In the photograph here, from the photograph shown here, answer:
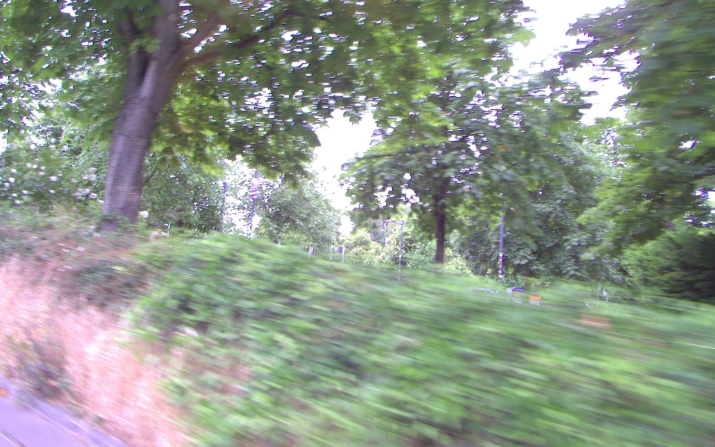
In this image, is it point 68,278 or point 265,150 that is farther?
point 265,150

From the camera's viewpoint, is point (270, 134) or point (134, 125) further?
point (270, 134)

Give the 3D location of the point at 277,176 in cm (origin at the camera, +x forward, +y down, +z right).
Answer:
(848, -84, -153)

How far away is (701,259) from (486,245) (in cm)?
1076

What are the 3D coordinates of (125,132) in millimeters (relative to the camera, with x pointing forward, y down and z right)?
(5173, -1014, -2689)

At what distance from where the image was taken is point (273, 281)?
2.46 metres

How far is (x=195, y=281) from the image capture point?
279cm

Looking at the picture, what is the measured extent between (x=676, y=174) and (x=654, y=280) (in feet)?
17.8

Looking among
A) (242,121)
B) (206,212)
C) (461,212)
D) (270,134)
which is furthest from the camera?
(206,212)

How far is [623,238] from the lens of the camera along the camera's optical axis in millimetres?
10664

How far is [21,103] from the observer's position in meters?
9.80

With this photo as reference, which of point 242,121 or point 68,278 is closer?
point 68,278

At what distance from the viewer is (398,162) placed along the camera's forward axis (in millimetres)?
10251

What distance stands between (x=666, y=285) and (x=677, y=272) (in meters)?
0.52

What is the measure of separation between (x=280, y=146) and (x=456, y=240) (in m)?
16.5

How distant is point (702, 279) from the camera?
36.1 feet

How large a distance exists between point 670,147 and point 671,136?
0.18 m

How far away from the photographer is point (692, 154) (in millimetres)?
4699

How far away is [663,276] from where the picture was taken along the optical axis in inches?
542

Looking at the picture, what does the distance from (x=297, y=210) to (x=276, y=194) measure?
1394 millimetres

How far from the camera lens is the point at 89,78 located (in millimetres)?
5471

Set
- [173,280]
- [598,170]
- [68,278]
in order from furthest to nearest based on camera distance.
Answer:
[598,170]
[68,278]
[173,280]

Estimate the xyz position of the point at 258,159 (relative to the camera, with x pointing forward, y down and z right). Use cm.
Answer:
(808, -110, -179)
